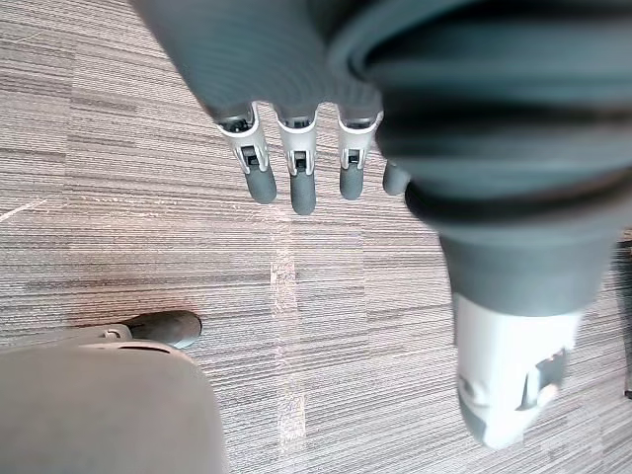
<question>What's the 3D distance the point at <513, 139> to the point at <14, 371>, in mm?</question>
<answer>~244 millimeters.</answer>
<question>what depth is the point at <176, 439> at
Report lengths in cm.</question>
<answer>~16.7 centimeters.</answer>
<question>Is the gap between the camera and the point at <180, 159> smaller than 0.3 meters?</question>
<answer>No.</answer>
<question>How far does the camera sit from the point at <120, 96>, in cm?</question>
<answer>~50.5 centimeters.</answer>
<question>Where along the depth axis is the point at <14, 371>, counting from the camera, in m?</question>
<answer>~0.159 meters.</answer>
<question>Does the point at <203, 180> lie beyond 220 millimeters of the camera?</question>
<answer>Yes.</answer>
